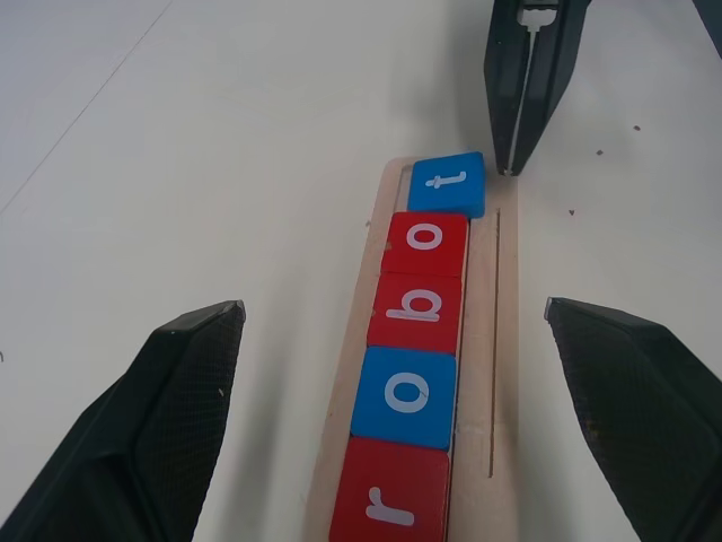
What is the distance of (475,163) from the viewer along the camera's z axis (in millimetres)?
171

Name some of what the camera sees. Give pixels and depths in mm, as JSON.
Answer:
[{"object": "wooden tray", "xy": [504, 340], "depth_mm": 138}]

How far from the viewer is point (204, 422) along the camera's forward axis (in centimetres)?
7.8

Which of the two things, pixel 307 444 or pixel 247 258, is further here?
pixel 247 258

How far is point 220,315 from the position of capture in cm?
9.1

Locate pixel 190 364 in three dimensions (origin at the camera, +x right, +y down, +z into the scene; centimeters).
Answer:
(-2.8, 1.5, 7.3)

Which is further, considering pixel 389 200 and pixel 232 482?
pixel 389 200

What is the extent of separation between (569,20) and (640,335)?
11.8 centimetres

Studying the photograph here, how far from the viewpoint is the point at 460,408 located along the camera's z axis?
12.5 cm

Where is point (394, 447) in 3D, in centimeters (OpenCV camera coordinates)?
(0.9, 4.6, 11.7)

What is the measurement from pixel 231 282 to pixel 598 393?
140 mm

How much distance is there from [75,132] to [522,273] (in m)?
0.278

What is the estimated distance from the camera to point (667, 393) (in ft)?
0.208

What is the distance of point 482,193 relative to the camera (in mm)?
162

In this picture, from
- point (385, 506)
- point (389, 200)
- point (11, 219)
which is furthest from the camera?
point (11, 219)

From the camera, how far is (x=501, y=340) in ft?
0.453

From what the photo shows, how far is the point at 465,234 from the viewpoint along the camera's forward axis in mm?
154

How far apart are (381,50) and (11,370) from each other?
24.5 centimetres
